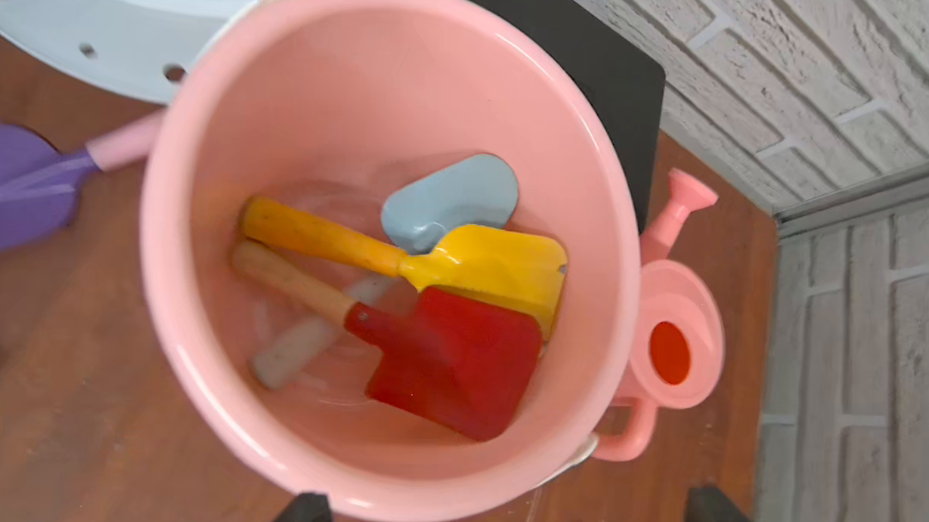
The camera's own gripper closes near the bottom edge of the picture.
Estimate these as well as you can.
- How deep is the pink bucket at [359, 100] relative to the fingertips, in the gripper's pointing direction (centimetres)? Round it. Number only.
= 22
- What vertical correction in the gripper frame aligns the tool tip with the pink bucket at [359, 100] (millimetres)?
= 22 up
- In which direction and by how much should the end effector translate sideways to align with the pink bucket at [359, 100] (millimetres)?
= 87 left
